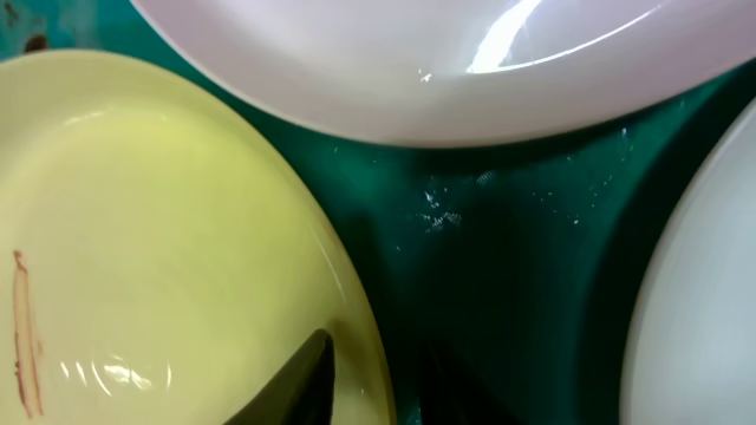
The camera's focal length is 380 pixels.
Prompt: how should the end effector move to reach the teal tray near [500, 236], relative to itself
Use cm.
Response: Relative to the gripper's fingertips, the teal tray is positioned 3.0cm to the right, 2.7cm up and 0.9cm forward.

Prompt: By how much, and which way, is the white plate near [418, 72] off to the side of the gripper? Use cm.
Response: The left-right offset of the white plate near [418, 72] with respect to the end effector is 1.1cm to the right.

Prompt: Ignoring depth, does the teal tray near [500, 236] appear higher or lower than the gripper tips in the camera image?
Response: In the camera image, the teal tray near [500, 236] appears higher than the gripper tips.

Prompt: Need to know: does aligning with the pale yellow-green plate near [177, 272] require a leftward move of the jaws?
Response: yes

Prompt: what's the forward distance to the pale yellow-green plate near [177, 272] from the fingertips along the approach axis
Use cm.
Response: The forward distance from the fingertips along the approach axis to the pale yellow-green plate near [177, 272] is 2.5cm.

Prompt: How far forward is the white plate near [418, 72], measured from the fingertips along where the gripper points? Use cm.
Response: The fingertips would draw level with the white plate near [418, 72] after a forward move of 2.5cm.

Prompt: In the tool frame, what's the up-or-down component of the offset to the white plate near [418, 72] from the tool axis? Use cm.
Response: To line the gripper up with the white plate near [418, 72] in its own frame, it must move 6.3cm up.

